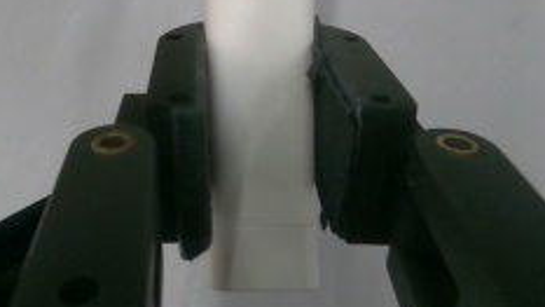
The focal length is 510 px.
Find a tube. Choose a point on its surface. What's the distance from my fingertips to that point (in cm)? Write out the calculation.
Where the fingertips would meet: at (244, 95), depth ≈ 10.8 cm
Tube: at (258, 71), depth ≈ 8.2 cm
Ahead = object depth − fingertip depth = 8.2 − 10.8 = -2.6 cm
Right of the fingertips ≈ 0.1 cm
Down from the fingertips ≈ -0.3 cm
Distance = √(ahead² + right² + down²) = √((-2.6)² + 0.1² + (-0.3)²) = 2.6 cm
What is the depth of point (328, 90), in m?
0.08
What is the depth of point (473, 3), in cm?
14.5
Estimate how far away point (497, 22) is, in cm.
14.4
